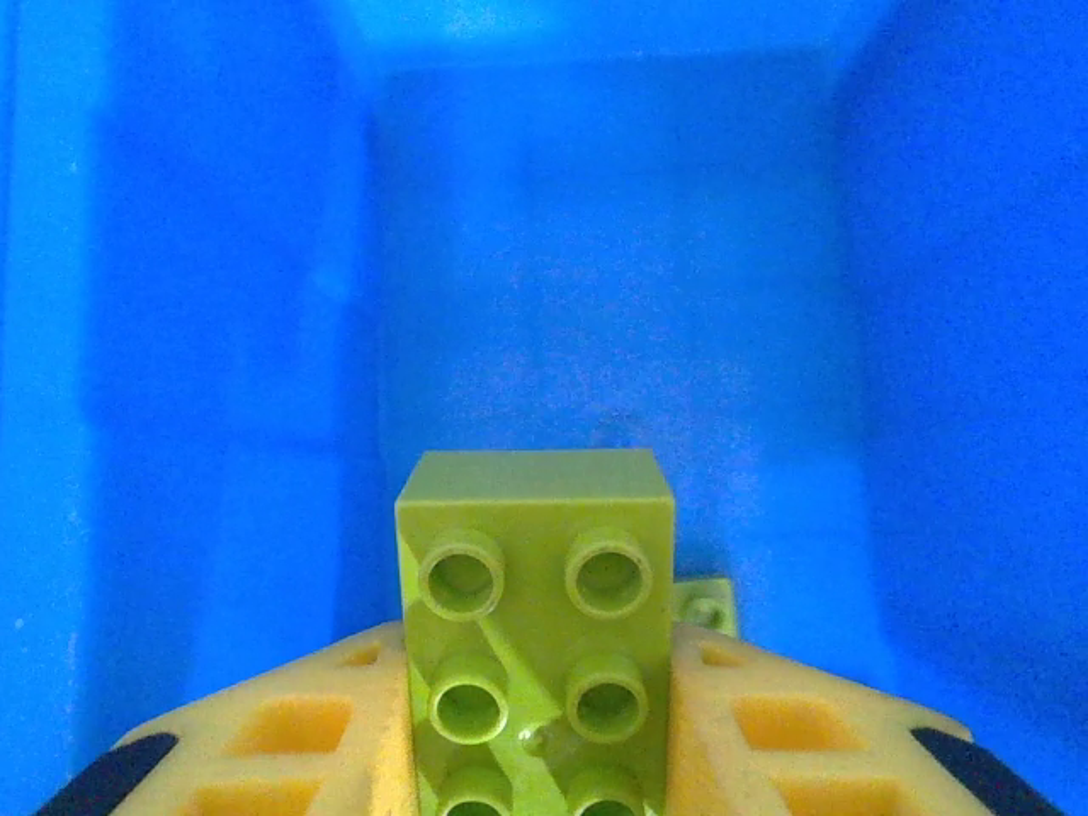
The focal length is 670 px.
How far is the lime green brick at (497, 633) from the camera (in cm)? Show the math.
Real span ≈ 3.0 cm
Endpoints: (405, 633), (668, 633)
Span in the image = 668 − 405 = 263 px
Distance from the camera = focal length × real span / span in the image = 670 × 3.0 / 263 = 7.6 cm
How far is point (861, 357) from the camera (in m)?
0.173
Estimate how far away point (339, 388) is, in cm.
16.2
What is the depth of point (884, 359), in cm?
16.2
